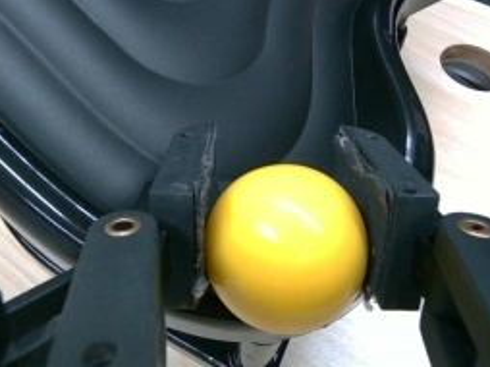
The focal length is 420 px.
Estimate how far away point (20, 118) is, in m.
0.111
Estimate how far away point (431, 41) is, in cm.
32.3
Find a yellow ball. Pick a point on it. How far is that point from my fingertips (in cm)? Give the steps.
Where the fingertips would meet: at (271, 159), depth ≈ 11.2 cm
Yellow ball: at (286, 236), depth ≈ 7.5 cm
Ahead = object depth - fingertip depth = 7.5 - 11.2 = -3.7 cm
Right of the fingertips ≈ 0.0 cm
Down from the fingertips ≈ 1.2 cm
Straight-line distance = √(ahead² + right² + down²) = √((-3.7)² + 0.0² + 1.2²) = 3.9 cm
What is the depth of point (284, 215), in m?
0.077
